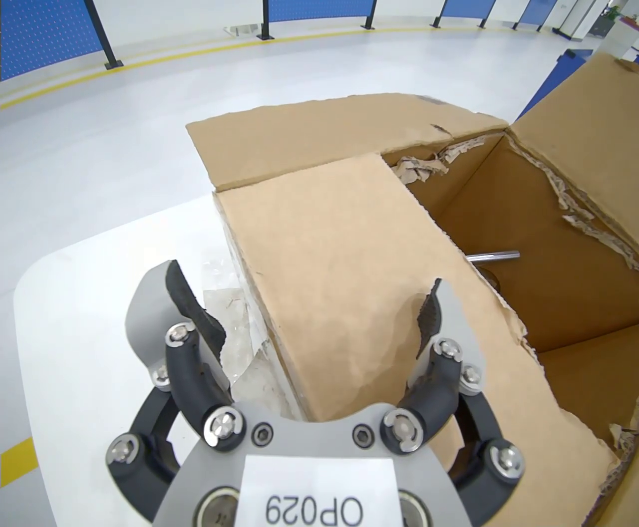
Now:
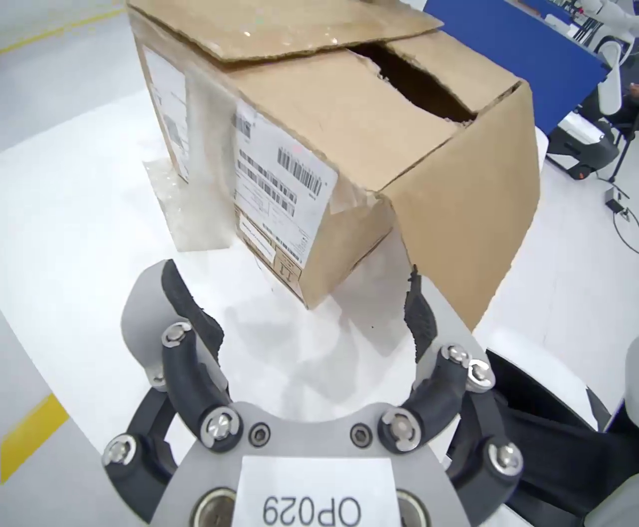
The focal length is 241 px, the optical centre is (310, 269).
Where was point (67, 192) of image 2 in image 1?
[123, 316]
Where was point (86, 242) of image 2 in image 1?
[125, 389]
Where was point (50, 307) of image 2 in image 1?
[79, 463]
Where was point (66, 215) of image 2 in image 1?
[115, 347]
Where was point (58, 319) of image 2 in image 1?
[84, 480]
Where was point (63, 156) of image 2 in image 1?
[129, 266]
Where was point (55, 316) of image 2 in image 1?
[82, 475]
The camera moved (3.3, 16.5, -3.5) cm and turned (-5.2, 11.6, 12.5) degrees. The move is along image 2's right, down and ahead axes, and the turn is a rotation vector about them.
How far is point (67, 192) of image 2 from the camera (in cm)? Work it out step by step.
In image 1: (123, 316)
Lens distortion: too large to triangulate
Depth ≈ 25.1 cm
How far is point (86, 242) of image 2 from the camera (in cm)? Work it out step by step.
In image 1: (125, 389)
Lens distortion: too large to triangulate
Depth ≈ 23.0 cm
